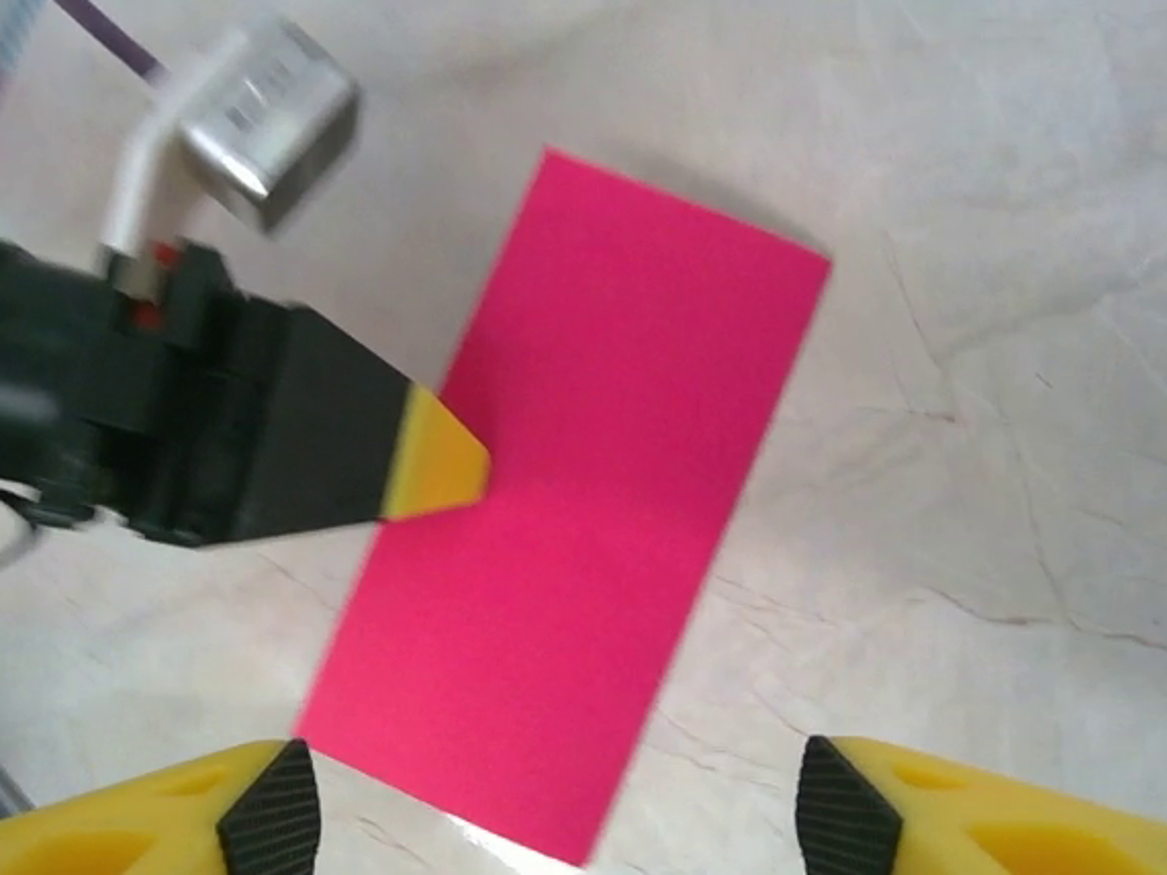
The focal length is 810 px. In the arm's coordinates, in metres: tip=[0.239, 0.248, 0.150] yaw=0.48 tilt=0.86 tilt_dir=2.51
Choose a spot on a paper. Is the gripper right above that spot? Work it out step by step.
Paper: pixel (575, 536)
Spot straight below the gripper: (799, 742)
Gap right in the image ~ -0.059 m
Gap up in the image ~ 0.060 m
Image right, in the arm's axes = (cos(yaw), sin(yaw)) = (cos(0.48), sin(0.48)) = (0.887, 0.462)
Image up, in the arm's axes = (-sin(yaw), cos(yaw)) = (-0.462, 0.887)
Move = gap right * image right + gap up * image up = -0.059 * (0.887, 0.462) + 0.060 * (-0.462, 0.887) = (-0.080, 0.026) m
Goal = tip + move = (0.239, 0.248) + (-0.080, 0.026) = (0.159, 0.274) m
Distance to move = sqrt((-0.080)**2 + 0.026**2) = 0.084 m
Lined up (within 0.02 m)? 0.084 >= 0.02, so no
